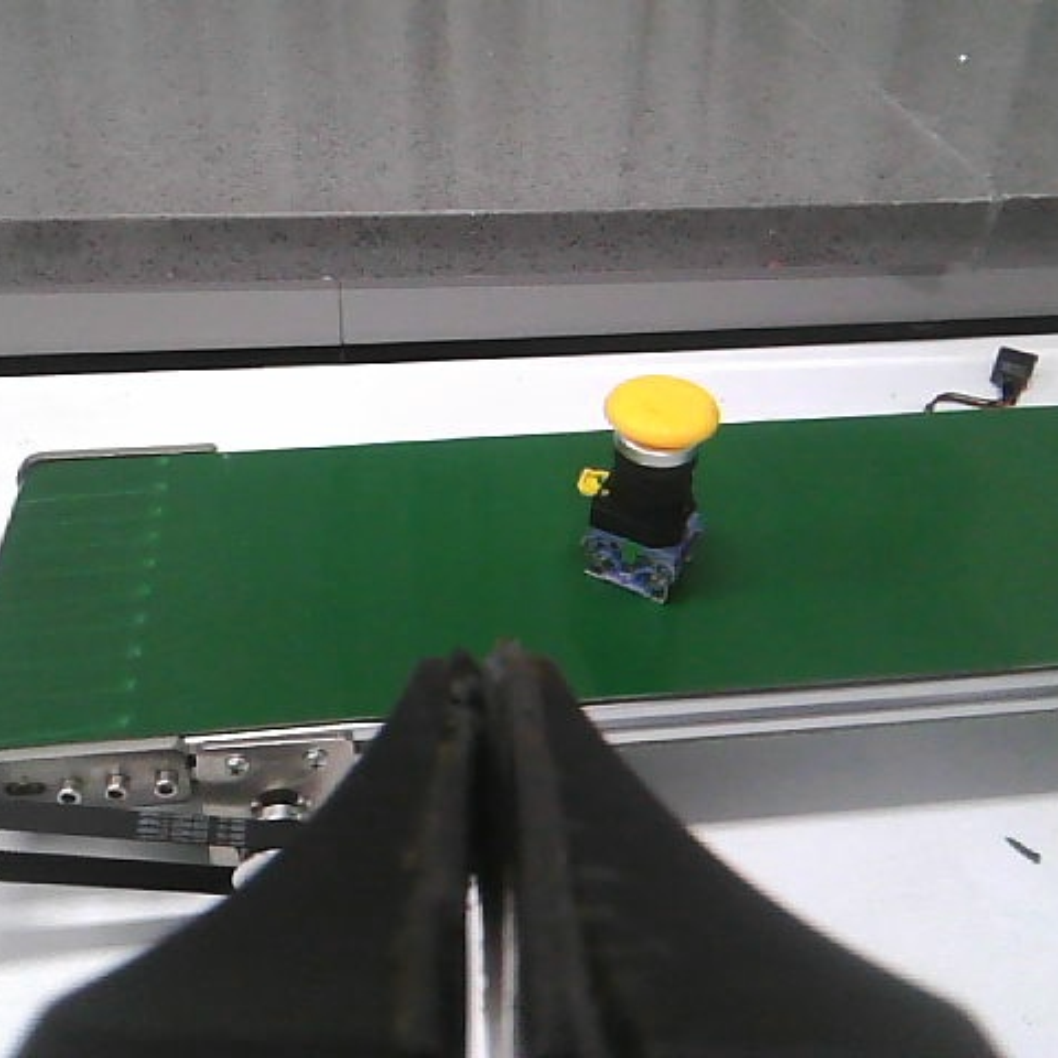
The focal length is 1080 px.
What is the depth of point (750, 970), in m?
0.06
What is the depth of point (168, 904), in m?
0.36
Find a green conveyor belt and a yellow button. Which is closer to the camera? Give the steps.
Green conveyor belt: at (245, 589), depth: about 38.9 cm
Yellow button: at (666, 413), depth: about 35.3 cm
Depths: 35.3 < 38.9
Closer: yellow button
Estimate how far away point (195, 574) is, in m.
0.40
